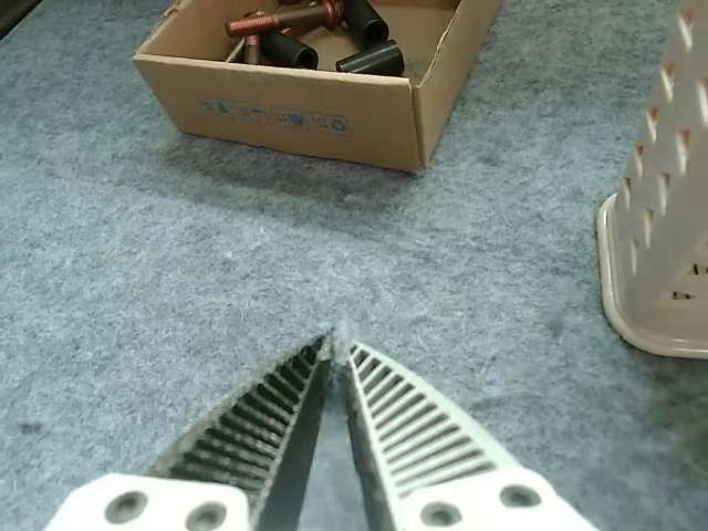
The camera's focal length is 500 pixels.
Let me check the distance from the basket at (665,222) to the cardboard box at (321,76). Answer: 139 mm
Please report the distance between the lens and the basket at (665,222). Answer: 138 mm
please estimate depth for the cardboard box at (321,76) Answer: 209 mm
